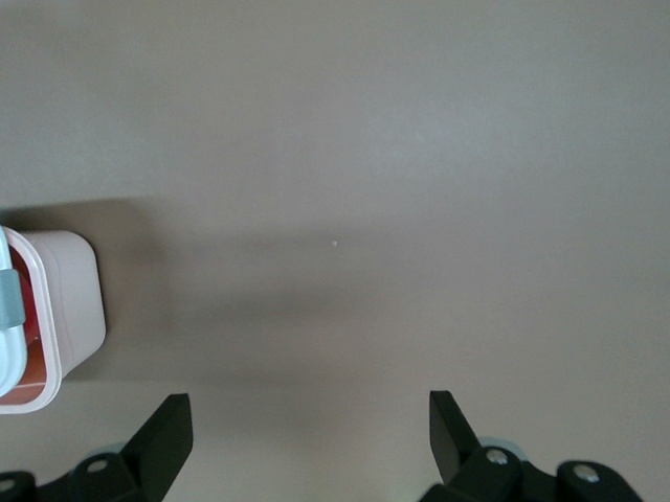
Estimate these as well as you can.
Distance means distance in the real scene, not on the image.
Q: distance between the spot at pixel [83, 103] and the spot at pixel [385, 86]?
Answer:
0.426 m.
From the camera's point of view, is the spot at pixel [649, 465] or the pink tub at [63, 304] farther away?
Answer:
The spot at pixel [649, 465].
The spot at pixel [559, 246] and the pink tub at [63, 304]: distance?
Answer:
0.652 m.
